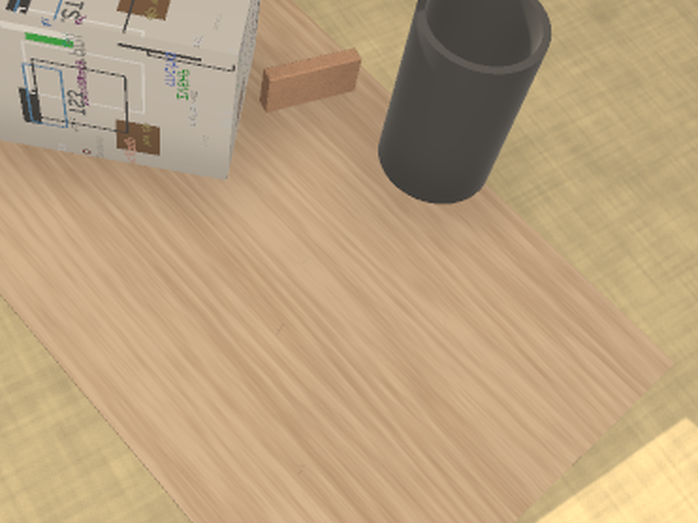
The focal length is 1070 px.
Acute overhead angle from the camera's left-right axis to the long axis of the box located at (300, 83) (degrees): 24°
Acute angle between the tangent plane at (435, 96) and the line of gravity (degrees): 1°
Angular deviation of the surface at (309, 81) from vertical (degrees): 1°
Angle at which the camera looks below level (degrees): 59°
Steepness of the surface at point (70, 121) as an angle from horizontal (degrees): 90°
